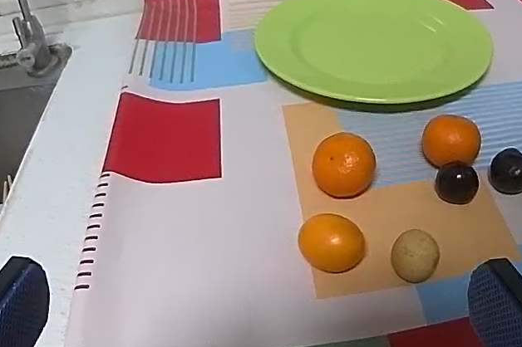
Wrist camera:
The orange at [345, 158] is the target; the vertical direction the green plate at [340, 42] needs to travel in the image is down.
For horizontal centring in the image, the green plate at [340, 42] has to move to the left.
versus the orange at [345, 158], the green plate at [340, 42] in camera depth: farther
